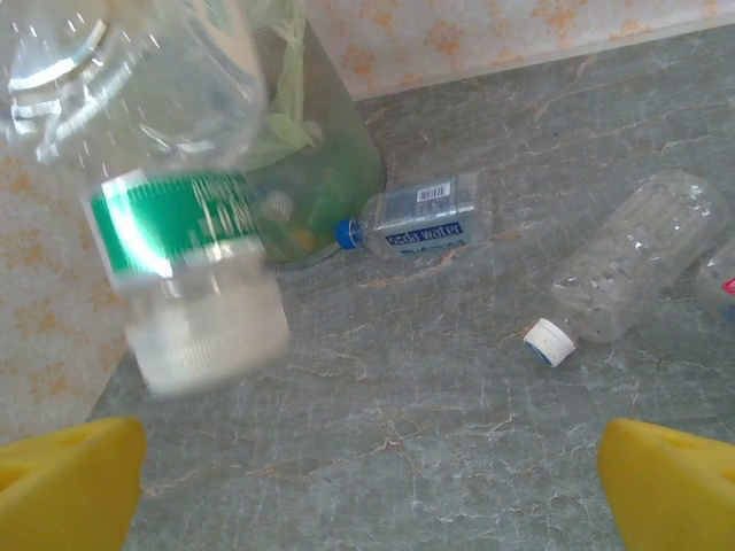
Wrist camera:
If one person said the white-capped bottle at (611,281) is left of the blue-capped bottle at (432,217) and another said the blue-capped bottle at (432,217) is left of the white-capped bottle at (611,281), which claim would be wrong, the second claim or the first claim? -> The first claim.
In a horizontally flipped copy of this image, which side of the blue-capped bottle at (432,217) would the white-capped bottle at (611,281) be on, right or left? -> Left.
